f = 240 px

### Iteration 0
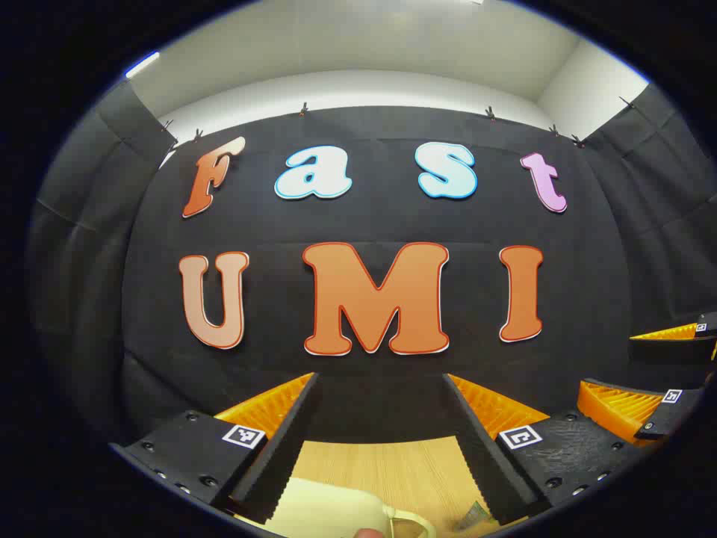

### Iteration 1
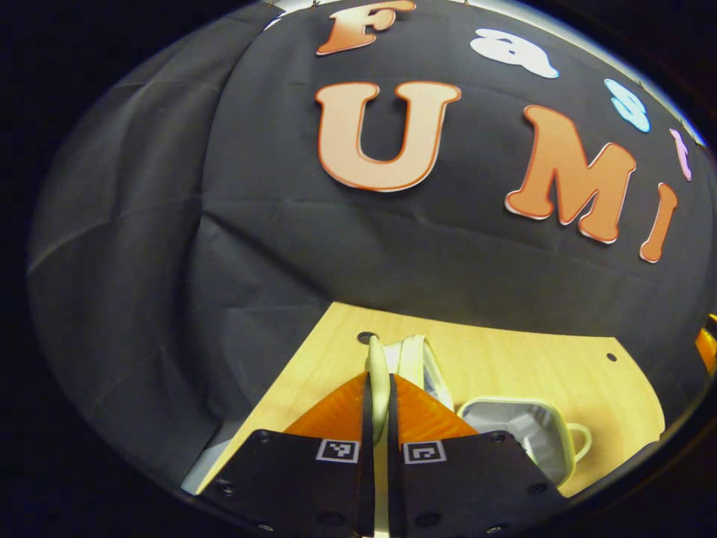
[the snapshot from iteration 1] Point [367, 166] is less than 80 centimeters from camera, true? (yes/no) Yes.
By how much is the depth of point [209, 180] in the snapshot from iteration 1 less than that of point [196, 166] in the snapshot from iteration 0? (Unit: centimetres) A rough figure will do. 9 centimeters.
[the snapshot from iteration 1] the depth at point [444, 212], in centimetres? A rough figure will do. 50 centimeters.
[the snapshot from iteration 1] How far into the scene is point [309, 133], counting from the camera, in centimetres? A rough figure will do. 47 centimeters.
